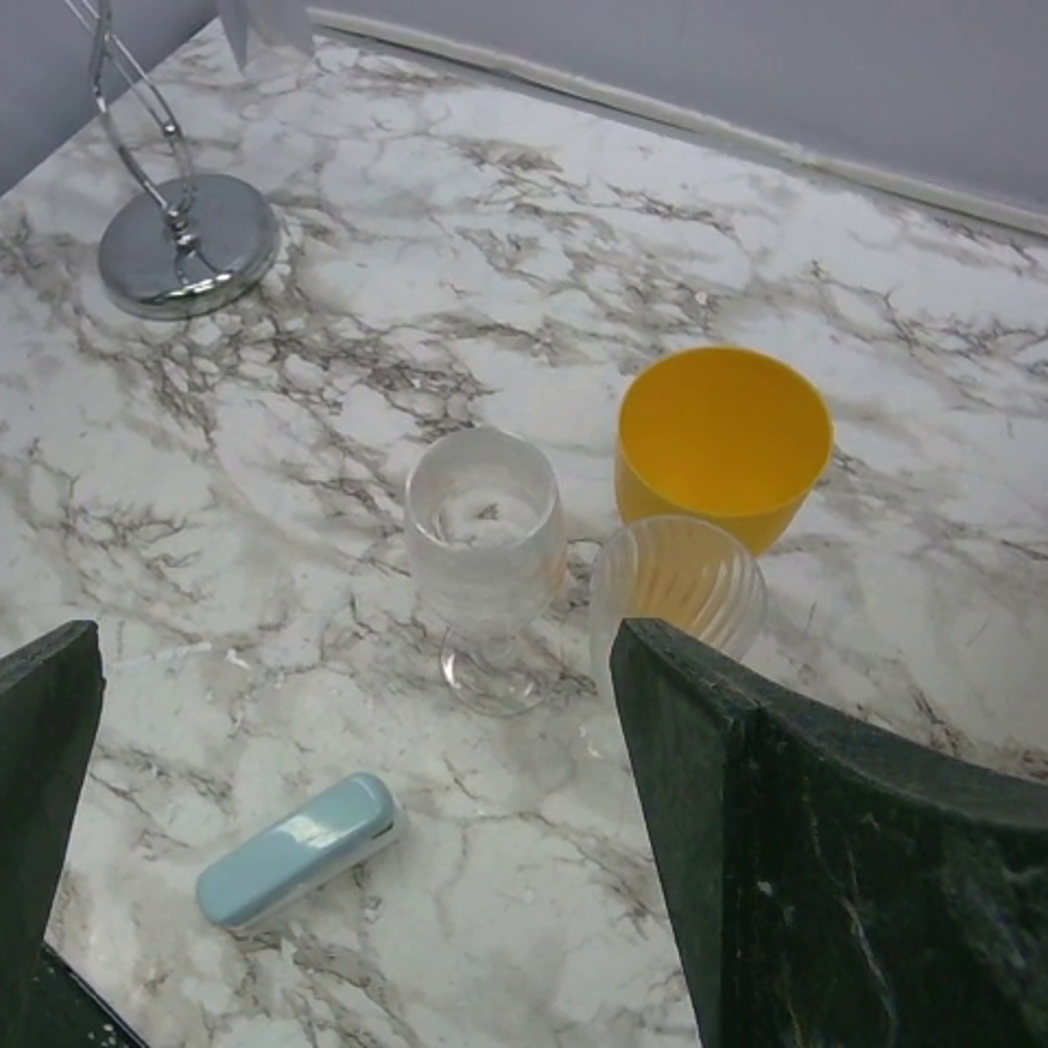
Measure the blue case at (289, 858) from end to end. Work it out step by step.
True span: about 10.5 cm
Endpoints: (203, 913), (392, 795)
Apparent span = sqrt((392 - 203)^2 + (913 - 795)^2) = 223 px
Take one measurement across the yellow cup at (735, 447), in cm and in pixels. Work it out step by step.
True span: about 8.1 cm
Endpoints: (620, 418), (821, 469)
Apparent span = sqrt((821 - 620)^2 + (469 - 418)^2) = 207 px
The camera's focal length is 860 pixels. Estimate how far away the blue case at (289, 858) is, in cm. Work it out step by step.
Distance = focal length * true span / apparent span = 860 * 10.5 / 223 = 40.5 cm
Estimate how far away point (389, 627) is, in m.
0.50
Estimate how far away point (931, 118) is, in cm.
59.1
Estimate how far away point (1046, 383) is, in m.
0.52
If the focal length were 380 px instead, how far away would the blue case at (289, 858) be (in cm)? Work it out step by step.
Distance = focal length * true span / apparent span = 380 * 10.5 / 223 = 17.9 cm
